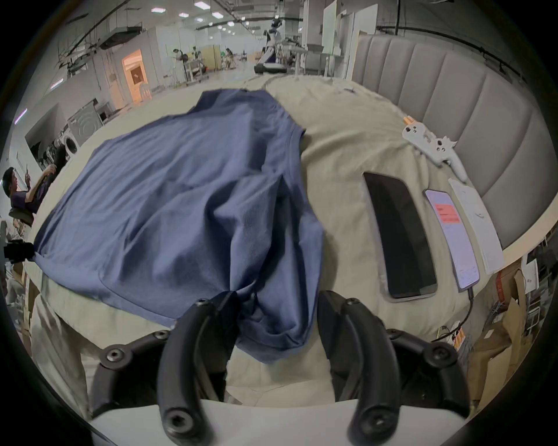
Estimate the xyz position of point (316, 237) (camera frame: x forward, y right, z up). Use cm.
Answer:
(18.8, 4.3, -1.6)

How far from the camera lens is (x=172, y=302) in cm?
15.2

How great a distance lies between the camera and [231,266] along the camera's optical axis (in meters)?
0.163

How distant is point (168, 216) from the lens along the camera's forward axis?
0.204 meters

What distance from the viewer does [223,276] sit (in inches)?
6.58

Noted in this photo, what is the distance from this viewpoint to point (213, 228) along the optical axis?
18.1 centimetres

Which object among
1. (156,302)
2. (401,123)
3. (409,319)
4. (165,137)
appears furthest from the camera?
(401,123)

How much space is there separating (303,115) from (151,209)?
0.325m

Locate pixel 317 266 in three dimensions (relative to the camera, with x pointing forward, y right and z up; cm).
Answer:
(17.1, 4.1, -4.7)

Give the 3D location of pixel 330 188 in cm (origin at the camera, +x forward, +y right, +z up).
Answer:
(18.6, 6.1, 4.1)

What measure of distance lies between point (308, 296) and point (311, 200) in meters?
0.102

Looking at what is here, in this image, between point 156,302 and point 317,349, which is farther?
point 156,302

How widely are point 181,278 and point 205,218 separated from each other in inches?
3.02

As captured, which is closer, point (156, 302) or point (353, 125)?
point (156, 302)

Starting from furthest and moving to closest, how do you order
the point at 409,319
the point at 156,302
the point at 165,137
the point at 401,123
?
1. the point at 401,123
2. the point at 165,137
3. the point at 156,302
4. the point at 409,319

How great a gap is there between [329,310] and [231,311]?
79mm

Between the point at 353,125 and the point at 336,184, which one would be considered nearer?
the point at 336,184

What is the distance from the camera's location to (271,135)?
24.3 centimetres

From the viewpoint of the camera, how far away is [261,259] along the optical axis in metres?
0.164

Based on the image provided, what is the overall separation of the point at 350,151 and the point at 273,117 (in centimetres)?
17.1

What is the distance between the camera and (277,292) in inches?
6.24

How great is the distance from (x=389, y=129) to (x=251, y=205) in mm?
394

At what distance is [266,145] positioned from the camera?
0.226m
